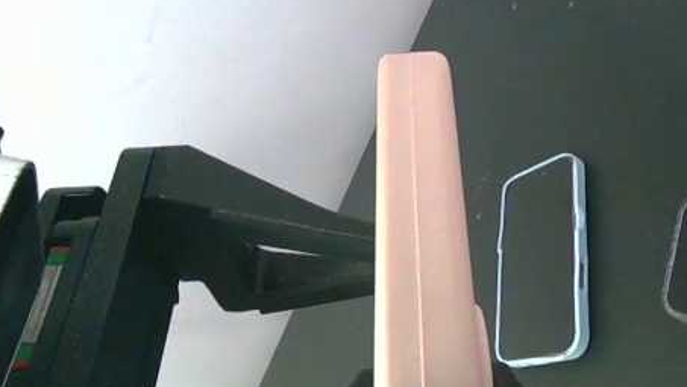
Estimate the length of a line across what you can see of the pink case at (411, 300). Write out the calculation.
Physical span ≈ 1.4 cm
Edge pixels: (375, 300), (475, 300)
Span in pixels = 475 − 375 = 100 px
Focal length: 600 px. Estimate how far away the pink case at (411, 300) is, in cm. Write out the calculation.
Distance = focal length × physical span / span in pixels = 600 × 1.4 / 100 = 8.4 cm
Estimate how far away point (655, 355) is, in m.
0.337
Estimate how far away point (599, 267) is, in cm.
39.3
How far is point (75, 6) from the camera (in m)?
0.626
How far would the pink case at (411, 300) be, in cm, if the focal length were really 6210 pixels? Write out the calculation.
Distance = focal length × physical span / span in pixels = 6210 × 1.4 / 100 = 86.9 cm
